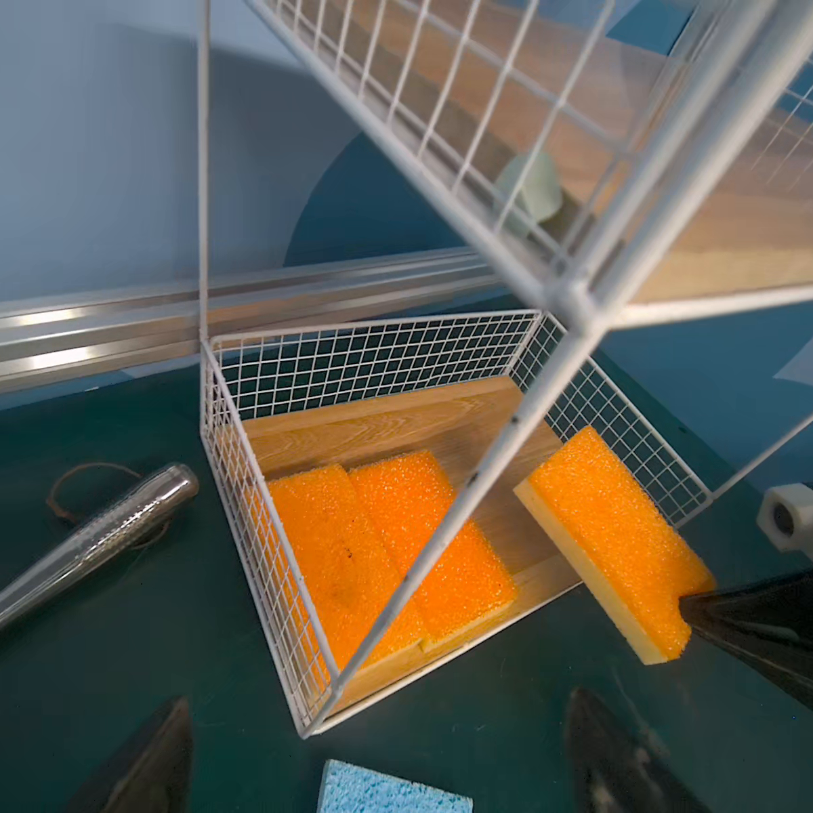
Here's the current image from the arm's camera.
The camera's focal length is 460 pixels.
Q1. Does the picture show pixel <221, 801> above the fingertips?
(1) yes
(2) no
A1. 2

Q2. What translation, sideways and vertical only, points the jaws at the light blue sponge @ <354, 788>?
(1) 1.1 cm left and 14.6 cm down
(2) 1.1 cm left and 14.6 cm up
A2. 1

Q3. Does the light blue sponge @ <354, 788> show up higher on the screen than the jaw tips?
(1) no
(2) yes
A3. 1

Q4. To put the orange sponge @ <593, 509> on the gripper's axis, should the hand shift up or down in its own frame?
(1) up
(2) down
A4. 2

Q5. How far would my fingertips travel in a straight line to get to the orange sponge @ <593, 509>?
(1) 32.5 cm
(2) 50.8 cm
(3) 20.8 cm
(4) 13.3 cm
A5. 3

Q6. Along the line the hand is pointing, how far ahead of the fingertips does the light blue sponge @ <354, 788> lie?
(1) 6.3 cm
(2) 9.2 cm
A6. 1

